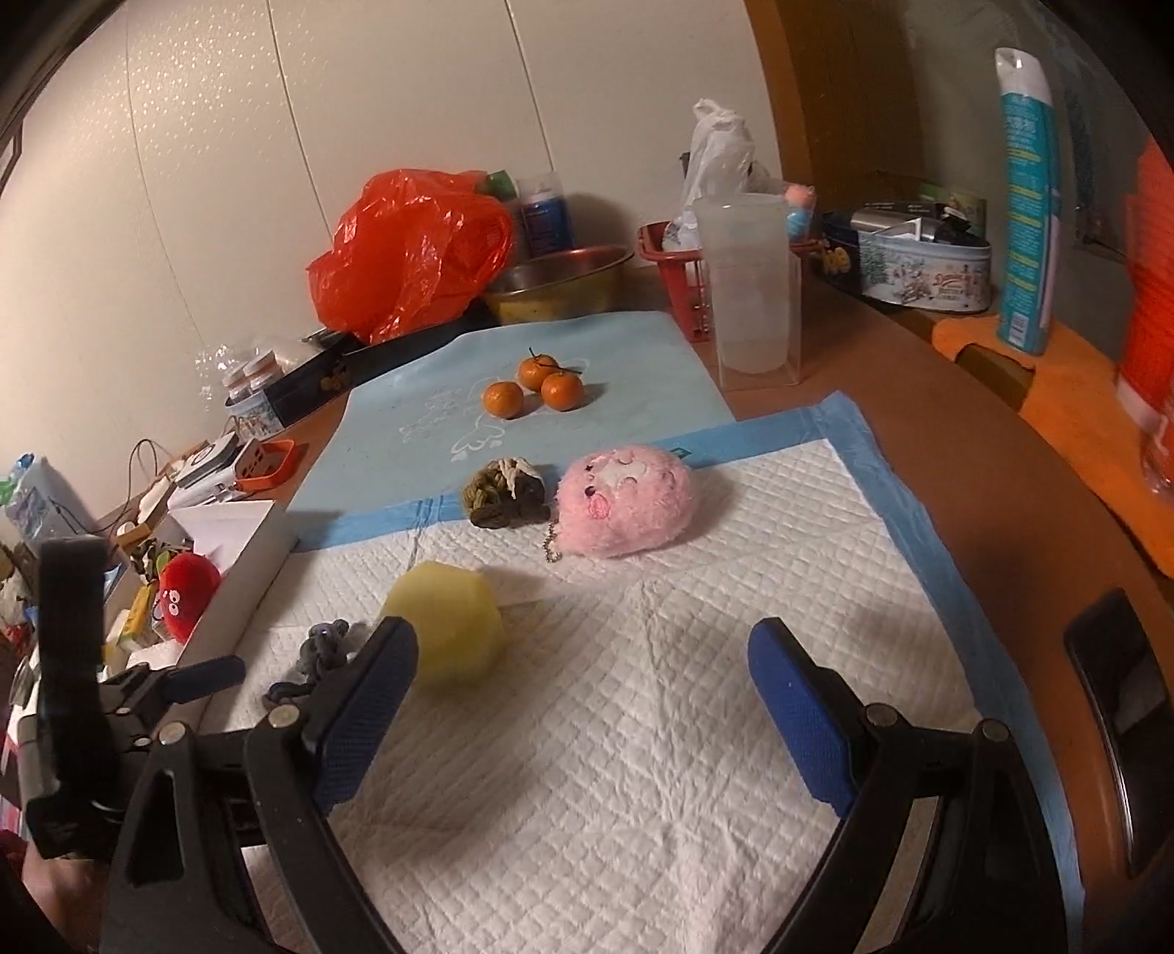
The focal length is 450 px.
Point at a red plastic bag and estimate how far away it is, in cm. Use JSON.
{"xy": [422, 243], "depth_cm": 43.6}
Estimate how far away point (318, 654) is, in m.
0.203
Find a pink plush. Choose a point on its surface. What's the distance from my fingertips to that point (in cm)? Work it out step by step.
Where the fingertips would meet: pixel (587, 619), depth ~ 12.9 cm
Pink plush: pixel (621, 501), depth ~ 21.7 cm
Ahead = object depth - fingertip depth = 21.7 - 12.9 = 8.8 cm
Right of the fingertips ~ 1.7 cm
Down from the fingertips ~ -3.3 cm
Total distance = sqrt(ahead**2 + right**2 + down**2) = sqrt(8.8**2 + 1.7**2 + (-3.3)**2) = 9.6 cm
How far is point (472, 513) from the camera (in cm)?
27.1
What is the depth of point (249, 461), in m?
0.412
